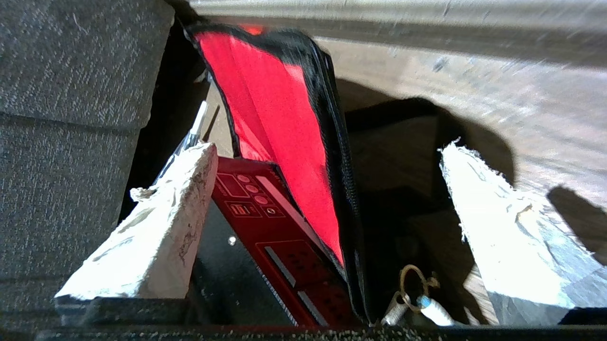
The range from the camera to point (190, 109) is 64.5 centimetres.
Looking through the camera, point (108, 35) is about 47.8 centimetres away.
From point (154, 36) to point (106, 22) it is 7.0 centimetres.
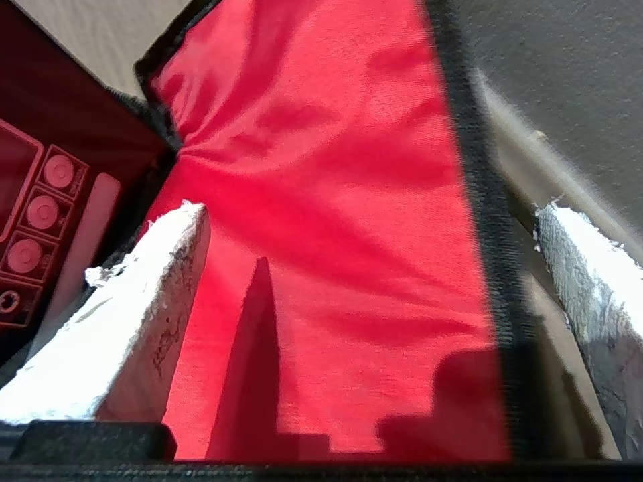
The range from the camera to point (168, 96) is 24.6 centimetres.
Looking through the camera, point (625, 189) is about 13.6 centimetres away.
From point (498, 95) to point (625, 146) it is 5.6 centimetres.
